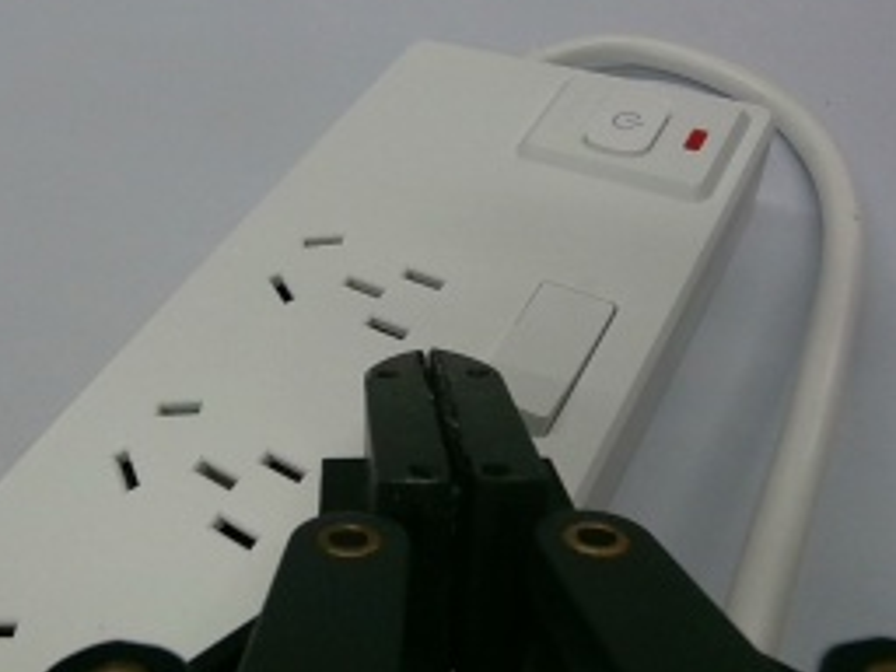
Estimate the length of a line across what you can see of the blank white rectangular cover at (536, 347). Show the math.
Physical size ≈ 1.3 cm
Edges: (512, 333), (579, 371)
Size in pixels = √((579 − 512)² + (371 − 333)²) = 77 px
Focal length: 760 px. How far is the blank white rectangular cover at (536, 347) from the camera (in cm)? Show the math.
Distance = focal length × physical size ÷ size in pixels = 760 × 1.3 ÷ 77 = 12.8 cm
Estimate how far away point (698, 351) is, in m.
0.149
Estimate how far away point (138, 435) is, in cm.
12.9
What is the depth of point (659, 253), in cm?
13.4
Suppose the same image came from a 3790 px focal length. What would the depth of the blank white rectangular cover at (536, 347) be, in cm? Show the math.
Distance = focal length × physical size ÷ size in pixels = 3790 × 1.3 ÷ 77 = 64.0 cm
